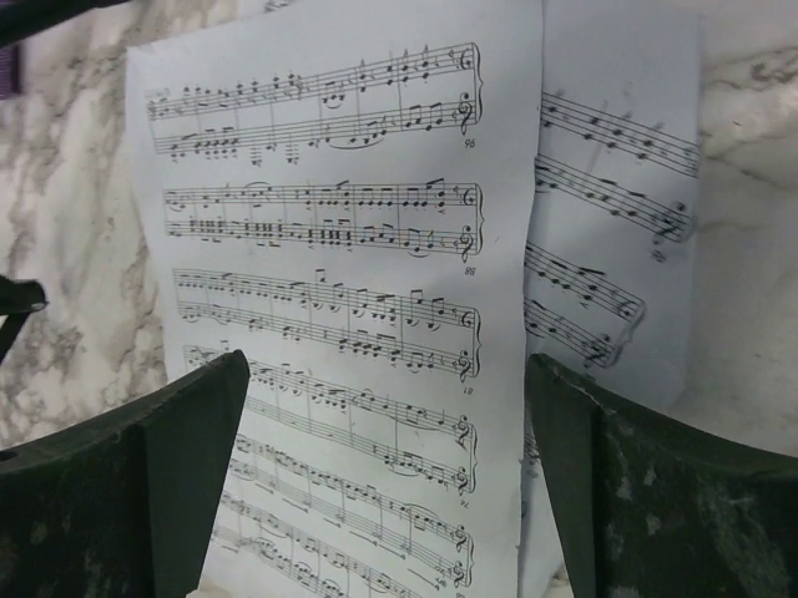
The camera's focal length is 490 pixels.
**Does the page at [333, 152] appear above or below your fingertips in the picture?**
Above.

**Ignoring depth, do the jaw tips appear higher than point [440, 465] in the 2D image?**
Yes.

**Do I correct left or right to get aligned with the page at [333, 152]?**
Left.

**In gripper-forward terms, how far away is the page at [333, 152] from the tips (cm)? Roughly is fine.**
8 cm.

